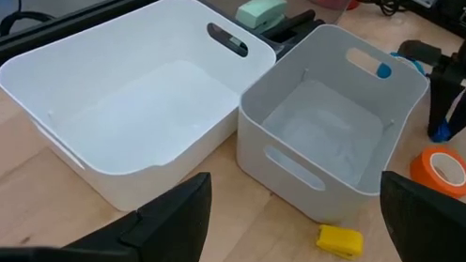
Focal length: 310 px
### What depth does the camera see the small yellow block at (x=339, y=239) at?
Around 25.9 centimeters

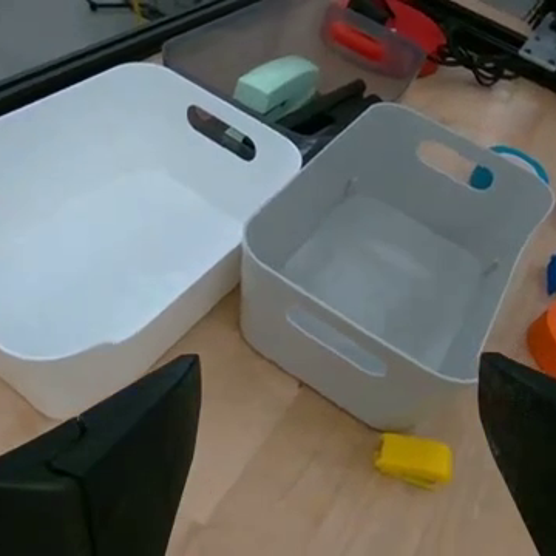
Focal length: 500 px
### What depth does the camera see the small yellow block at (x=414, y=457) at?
Around 25.9 centimeters

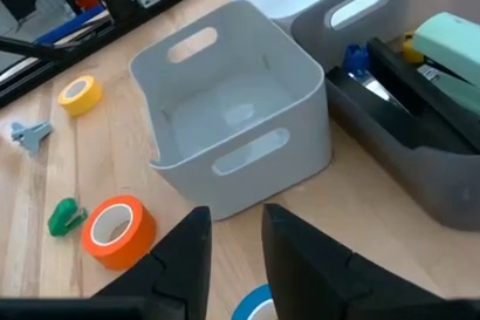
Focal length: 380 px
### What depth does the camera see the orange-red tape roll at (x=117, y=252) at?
Around 31.1 centimeters

